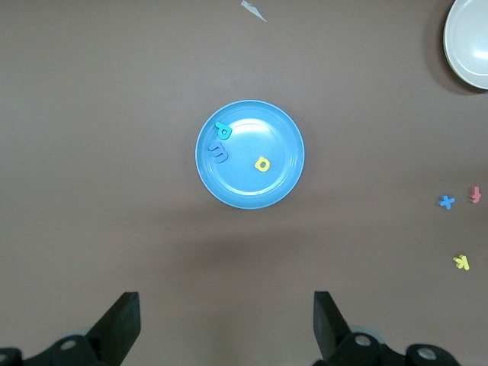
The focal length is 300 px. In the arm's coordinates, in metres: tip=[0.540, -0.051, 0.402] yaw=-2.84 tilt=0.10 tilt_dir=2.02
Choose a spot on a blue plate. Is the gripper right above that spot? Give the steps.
Blue plate: pixel (249, 152)
Spot straight below the gripper: (237, 180)
Gap right in the picture ≈ 0.025 m
Gap up in the picture ≈ 0.052 m
Picture right, in the arm's axes = (cos(yaw), sin(yaw)) = (cos(-2.84), sin(-2.84)) = (-0.955, -0.297)
Picture up, in the arm's axes = (-sin(yaw), cos(yaw)) = (0.297, -0.955)
Move = gap right · picture right + gap up · picture up = 0.025 · (-0.955, -0.297) + 0.052 · (0.297, -0.955) = (-0.008, -0.057) m
New position = tip + move = (0.540, -0.051) + (-0.008, -0.057) = (0.532, -0.108) m
Distance to move = √((-0.008)² + (-0.057)²) = 0.058 m
Lined up (within 0.02 m)? 0.058 ≥ 0.02, so no
